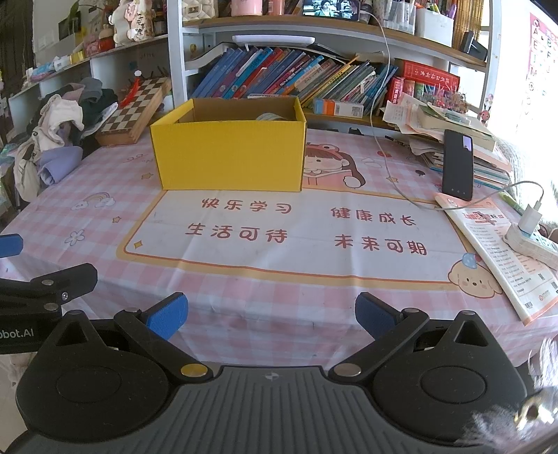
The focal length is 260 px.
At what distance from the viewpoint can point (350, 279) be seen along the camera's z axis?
28.1cm

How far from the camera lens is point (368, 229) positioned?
1.150 ft

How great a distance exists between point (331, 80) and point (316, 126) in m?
0.15

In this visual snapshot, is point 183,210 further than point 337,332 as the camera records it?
Yes

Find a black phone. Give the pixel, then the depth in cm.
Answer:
(458, 164), 43.3 cm

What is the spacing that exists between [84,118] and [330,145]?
2.330ft

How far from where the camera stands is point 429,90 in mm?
640

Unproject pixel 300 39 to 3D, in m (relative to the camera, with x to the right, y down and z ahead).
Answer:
(0.078, -0.497, 0.535)

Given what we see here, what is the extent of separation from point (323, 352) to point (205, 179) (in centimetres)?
30.8

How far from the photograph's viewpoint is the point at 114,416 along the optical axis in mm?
36

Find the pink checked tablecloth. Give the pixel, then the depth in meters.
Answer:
[244, 307], 0.253 meters

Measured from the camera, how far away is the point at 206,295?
262 millimetres

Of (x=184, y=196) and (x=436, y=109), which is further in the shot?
(x=436, y=109)

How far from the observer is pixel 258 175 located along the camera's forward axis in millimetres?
400

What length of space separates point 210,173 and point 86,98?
623mm

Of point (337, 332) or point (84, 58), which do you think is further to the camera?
point (84, 58)

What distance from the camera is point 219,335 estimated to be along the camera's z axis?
0.918 ft

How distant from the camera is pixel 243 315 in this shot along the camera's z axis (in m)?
0.25

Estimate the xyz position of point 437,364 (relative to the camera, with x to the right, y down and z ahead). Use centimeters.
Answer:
(4.4, 3.4, 5.1)
